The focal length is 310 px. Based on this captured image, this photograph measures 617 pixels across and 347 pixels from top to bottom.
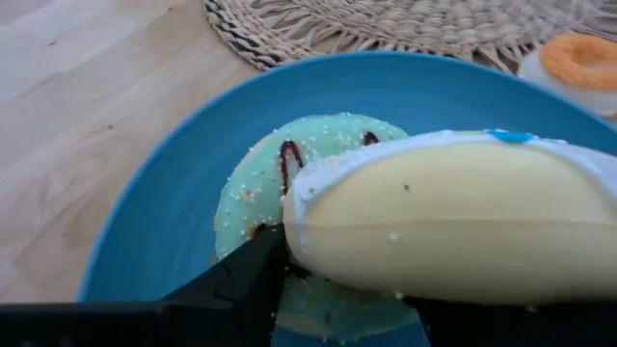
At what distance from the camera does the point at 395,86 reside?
0.509ft

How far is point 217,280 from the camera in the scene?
2.59 inches

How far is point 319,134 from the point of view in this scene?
0.108 metres

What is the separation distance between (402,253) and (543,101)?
0.136 m

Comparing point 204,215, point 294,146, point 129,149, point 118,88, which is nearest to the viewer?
point 294,146

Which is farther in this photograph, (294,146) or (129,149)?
(129,149)

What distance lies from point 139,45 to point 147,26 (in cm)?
1.9

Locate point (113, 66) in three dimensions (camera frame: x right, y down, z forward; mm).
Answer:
(-117, -65, 182)

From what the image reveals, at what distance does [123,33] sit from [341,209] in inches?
8.27

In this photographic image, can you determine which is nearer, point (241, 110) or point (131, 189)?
point (131, 189)

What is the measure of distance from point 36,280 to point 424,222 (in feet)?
0.481

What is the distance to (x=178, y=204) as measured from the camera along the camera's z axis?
0.126 metres

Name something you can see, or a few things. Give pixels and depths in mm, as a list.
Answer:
- mint donut (280, 183): 100 mm
- white-iced donut (453, 212): 54 mm

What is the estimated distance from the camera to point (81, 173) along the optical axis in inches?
5.70

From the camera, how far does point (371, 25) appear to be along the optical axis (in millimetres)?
190

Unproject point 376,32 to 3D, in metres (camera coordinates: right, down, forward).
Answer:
(0.039, -0.087, 0.187)

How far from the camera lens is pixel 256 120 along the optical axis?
5.68 inches

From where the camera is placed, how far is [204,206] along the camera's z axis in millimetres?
129
